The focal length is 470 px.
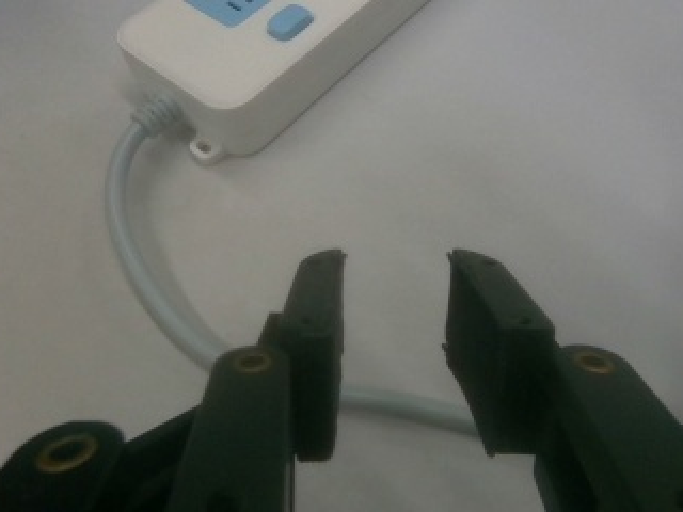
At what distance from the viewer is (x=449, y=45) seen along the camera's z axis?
8.61 inches

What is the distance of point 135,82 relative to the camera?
21.4 cm

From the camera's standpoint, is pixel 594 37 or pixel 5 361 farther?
pixel 594 37

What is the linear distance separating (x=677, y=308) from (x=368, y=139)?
0.132 metres

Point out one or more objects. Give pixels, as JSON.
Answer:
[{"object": "cable", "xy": [135, 265]}]

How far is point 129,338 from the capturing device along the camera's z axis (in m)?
0.162

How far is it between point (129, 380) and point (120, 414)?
11 millimetres

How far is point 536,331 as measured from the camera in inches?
2.76

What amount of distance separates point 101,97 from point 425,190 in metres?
0.151

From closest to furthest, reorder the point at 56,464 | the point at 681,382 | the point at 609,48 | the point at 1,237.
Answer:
the point at 56,464, the point at 681,382, the point at 1,237, the point at 609,48

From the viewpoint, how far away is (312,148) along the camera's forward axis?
19.4 centimetres

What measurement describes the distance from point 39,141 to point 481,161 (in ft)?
0.613

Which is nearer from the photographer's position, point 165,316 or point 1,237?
point 165,316

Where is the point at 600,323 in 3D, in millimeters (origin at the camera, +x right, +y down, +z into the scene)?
(91, 24, 159)

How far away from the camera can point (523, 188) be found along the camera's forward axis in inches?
7.22

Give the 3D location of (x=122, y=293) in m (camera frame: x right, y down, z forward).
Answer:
(-0.079, 0.014, 0.169)

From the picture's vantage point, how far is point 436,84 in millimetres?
208

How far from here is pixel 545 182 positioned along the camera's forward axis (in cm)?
18.4
